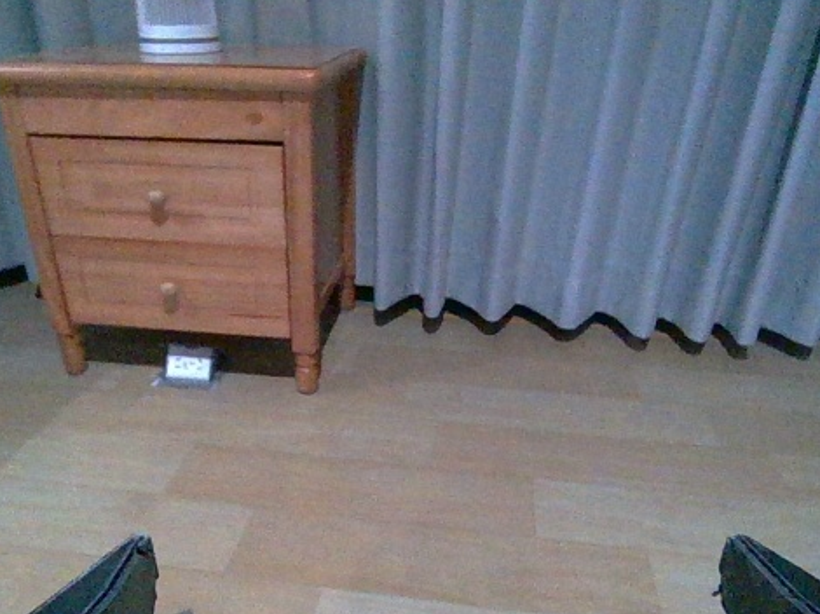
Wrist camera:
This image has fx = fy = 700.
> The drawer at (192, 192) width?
around 138 mm
